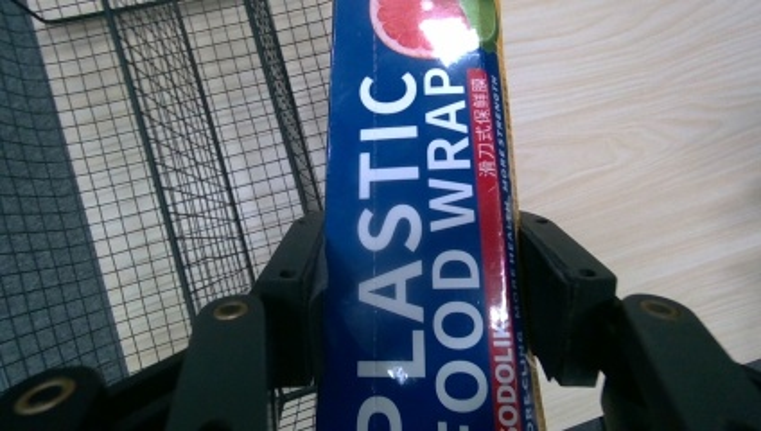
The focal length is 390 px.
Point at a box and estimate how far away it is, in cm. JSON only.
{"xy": [429, 361], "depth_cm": 7.8}
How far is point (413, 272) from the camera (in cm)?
8.3
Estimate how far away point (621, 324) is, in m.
0.066
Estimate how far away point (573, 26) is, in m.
0.384
